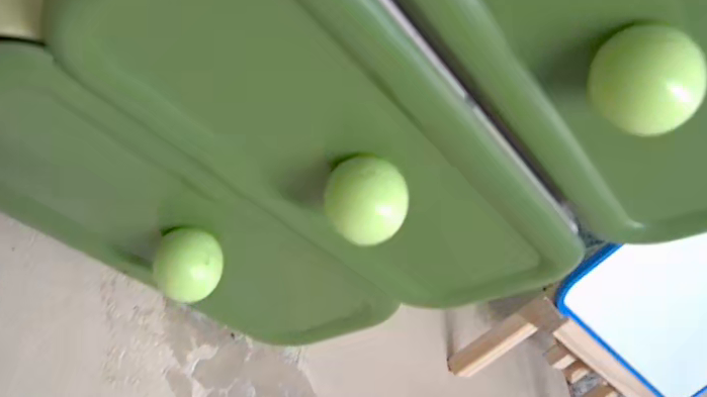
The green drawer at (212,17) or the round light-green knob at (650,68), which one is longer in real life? green drawer
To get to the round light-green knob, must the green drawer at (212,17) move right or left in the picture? right
